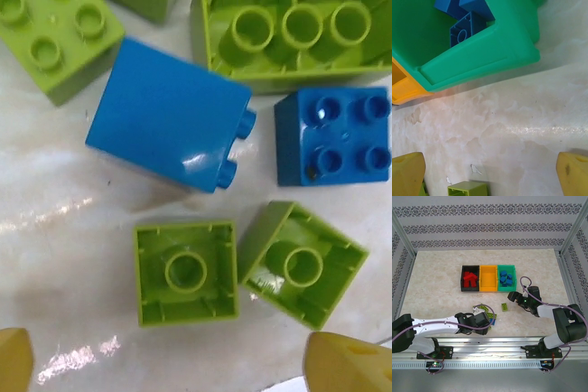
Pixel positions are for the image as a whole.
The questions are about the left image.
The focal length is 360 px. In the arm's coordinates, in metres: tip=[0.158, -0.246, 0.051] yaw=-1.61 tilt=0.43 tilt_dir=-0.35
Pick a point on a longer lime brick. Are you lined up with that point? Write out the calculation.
Longer lime brick: at (299, 40)
Spot straight below the gripper: (161, 327)
Error right in the picture ≈ 0.045 m
Error up in the picture ≈ 0.093 m
Picture right, in the arm's axes = (cos(yaw), sin(yaw)) = (cos(-1.61), sin(-1.61)) = (-0.039, -0.999)
Picture up, in the arm's axes = (-sin(yaw), cos(yaw)) = (0.999, -0.039)
Move = error right * picture right + error up * picture up = 0.045 * (-0.039, -0.999) + 0.093 * (0.999, -0.039) = (0.091, -0.049) m
Goal = tip + move = (0.158, -0.246) + (0.091, -0.049) = (0.249, -0.295) m
Distance to move = sqrt(0.091^2 + (-0.049)^2) = 0.103 m
Lined up (within 0.02 m)? 0.103 >= 0.02, so no
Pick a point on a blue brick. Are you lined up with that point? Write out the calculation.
Blue brick: at (167, 116)
Spot straight below the gripper: (161, 327)
Error right in the picture ≈ 0.000 m
Error up in the picture ≈ 0.063 m
Picture right, in the arm's axes = (cos(yaw), sin(yaw)) = (cos(-1.61), sin(-1.61)) = (-0.039, -0.999)
Picture up, in the arm's axes = (-sin(yaw), cos(yaw)) = (0.999, -0.039)
Move = error right * picture right + error up * picture up = 0.000 * (-0.039, -0.999) + 0.063 * (0.999, -0.039) = (0.063, -0.002) m
Goal = tip + move = (0.158, -0.246) + (0.063, -0.002) = (0.221, -0.248) m
Distance to move = sqrt(0.063^2 + (-0.002)^2) = 0.063 m
Lined up (within 0.02 m)? 0.063 >= 0.02, so no
